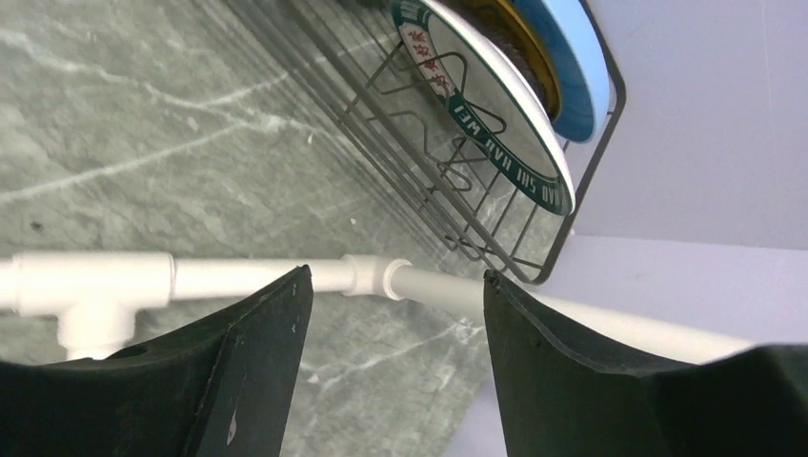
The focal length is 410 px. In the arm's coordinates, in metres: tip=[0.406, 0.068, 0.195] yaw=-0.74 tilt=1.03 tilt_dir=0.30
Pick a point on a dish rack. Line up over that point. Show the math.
Dish rack: at (332, 40)
Going straight down, the gripper lands at: (235, 244)
Gap right in the image ≈ 0.076 m
Gap up in the image ≈ 0.161 m
Image right, in the arm's axes = (cos(yaw), sin(yaw)) = (cos(-0.74), sin(-0.74)) = (0.738, -0.674)
Image up, in the arm's axes = (-sin(yaw), cos(yaw)) = (0.674, 0.738)
Move = gap right × image right + gap up × image up = 0.076 × (0.738, -0.674) + 0.161 × (0.674, 0.738) = (0.165, 0.068) m
Goal = tip + move = (0.406, 0.068) + (0.165, 0.068) = (0.571, 0.136) m
Length of the move = √(0.165² + 0.068²) = 0.178 m
Lined up to begin with (within 0.02 m)? 0.178 ≥ 0.02, so no
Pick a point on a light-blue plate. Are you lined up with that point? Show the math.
Light-blue plate: at (581, 121)
Going straight down, the gripper lands at: (235, 244)
Gap right in the image ≈ 0.211 m
Gap up in the image ≈ 0.092 m
Image right, in the arm's axes = (cos(yaw), sin(yaw)) = (cos(-0.74), sin(-0.74)) = (0.738, -0.674)
Image up, in the arm's axes = (-sin(yaw), cos(yaw)) = (0.674, 0.738)
Move = gap right × image right + gap up × image up = 0.211 × (0.738, -0.674) + 0.092 × (0.674, 0.738) = (0.218, -0.074) m
Goal = tip + move = (0.406, 0.068) + (0.218, -0.074) = (0.624, -0.006) m
Length of the move = √(0.218² + (-0.074)²) = 0.230 m
Lined up (within 0.02 m)? 0.230 ≥ 0.02, so no
